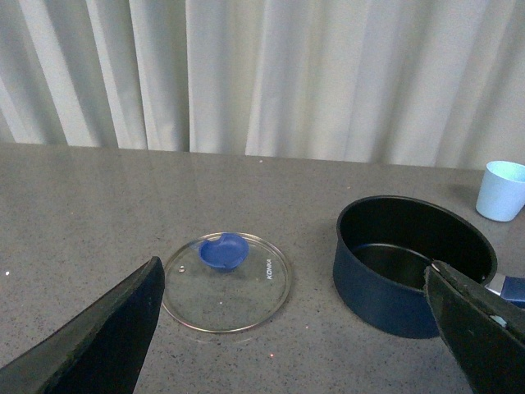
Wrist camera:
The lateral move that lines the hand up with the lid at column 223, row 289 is 56 millimeters left.
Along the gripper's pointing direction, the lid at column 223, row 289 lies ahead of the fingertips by 218 millimeters.
